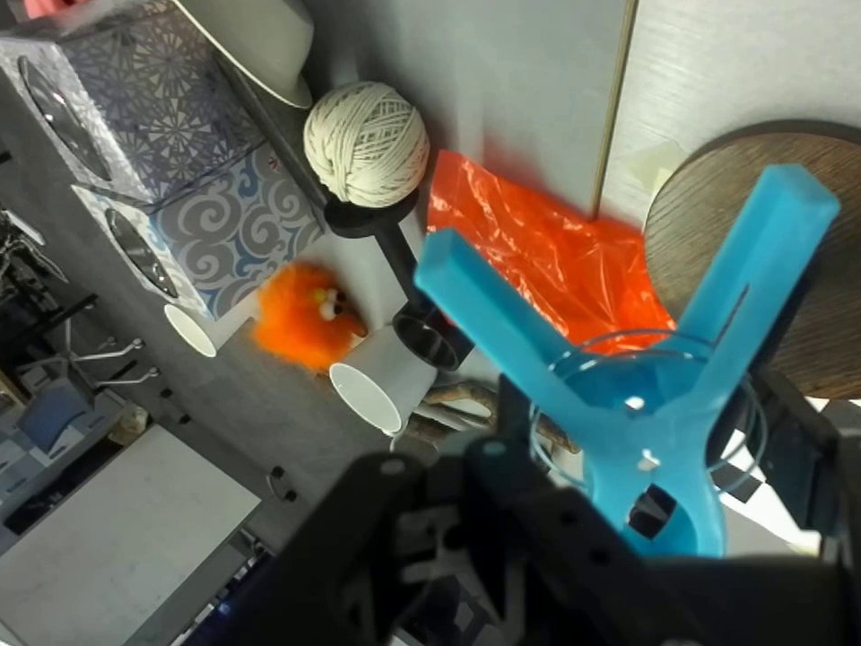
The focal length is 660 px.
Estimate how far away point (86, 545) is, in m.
4.754
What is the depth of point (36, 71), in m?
0.429
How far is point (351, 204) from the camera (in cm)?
45.9
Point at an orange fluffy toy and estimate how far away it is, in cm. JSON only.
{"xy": [304, 315], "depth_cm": 65.2}
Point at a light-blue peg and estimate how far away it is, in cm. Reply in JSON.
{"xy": [645, 432], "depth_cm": 16.3}
